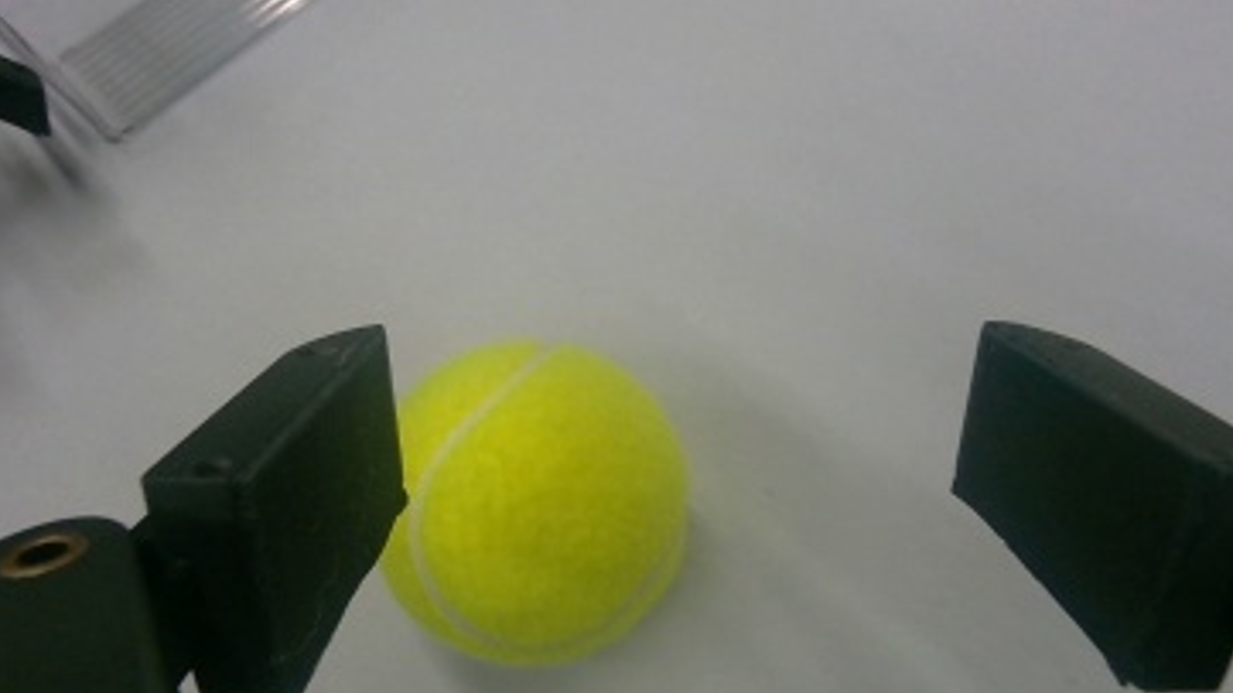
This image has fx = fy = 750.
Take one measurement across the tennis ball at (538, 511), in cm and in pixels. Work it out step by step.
Real size ≈ 6.0 cm
Endpoints: (521, 663), (558, 347)
Size in the image = √((558 - 521)² + (663 - 347)²) = 318 px
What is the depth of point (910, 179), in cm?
21.8
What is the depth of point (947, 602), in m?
0.16
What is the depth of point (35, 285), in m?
0.29
